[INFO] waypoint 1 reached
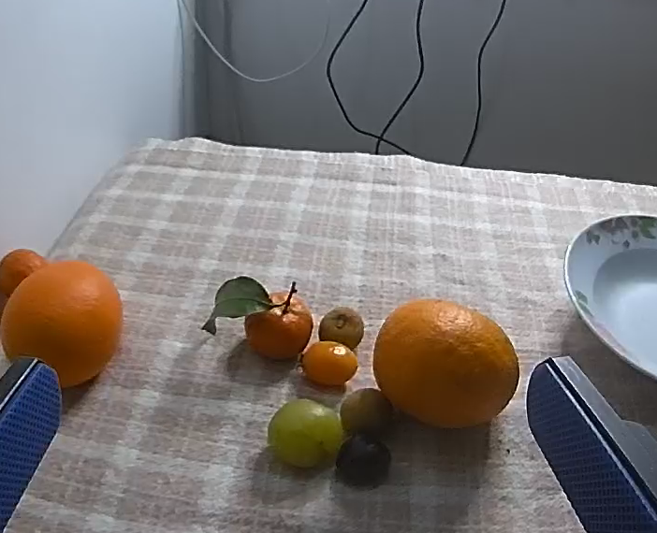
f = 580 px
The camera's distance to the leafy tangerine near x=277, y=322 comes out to 31.1 centimeters.
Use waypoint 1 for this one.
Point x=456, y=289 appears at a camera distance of 37.7 centimeters.
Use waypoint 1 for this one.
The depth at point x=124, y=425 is 27.7 centimeters.
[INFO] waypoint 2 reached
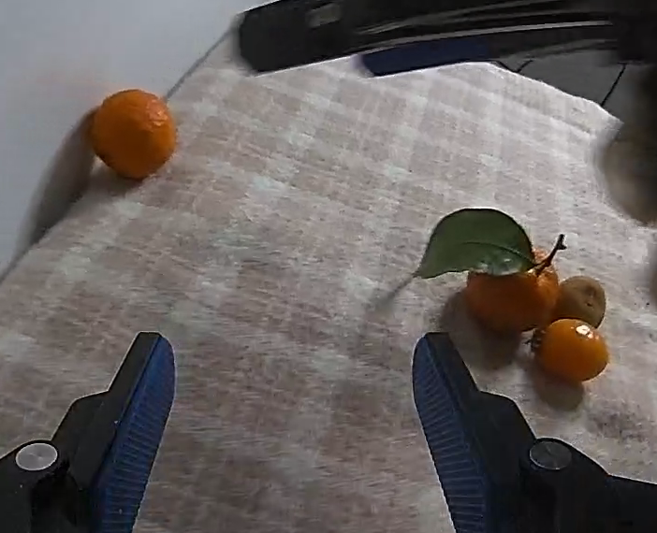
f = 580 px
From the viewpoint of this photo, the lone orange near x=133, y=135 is 22.4 centimeters away.
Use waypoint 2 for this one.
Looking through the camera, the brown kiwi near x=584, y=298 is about 22.5 centimeters away.
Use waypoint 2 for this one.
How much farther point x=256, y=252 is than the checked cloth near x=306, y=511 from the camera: 6.4 centimeters.
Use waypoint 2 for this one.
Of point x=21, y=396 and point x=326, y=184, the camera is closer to point x=21, y=396.
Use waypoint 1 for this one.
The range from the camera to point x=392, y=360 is 26.4 centimeters.
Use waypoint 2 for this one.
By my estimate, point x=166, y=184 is 23.8 centimeters from the camera.
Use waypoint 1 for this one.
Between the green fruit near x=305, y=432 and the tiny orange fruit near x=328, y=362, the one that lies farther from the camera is the tiny orange fruit.
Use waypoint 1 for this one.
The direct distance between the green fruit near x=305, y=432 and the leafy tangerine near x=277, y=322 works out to 7.2 centimeters.
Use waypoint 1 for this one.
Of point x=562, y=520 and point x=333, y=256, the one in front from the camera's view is point x=562, y=520.
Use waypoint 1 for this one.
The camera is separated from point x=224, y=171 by 47.9 centimeters.
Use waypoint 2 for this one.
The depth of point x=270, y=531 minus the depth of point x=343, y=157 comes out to -12.5 centimeters.
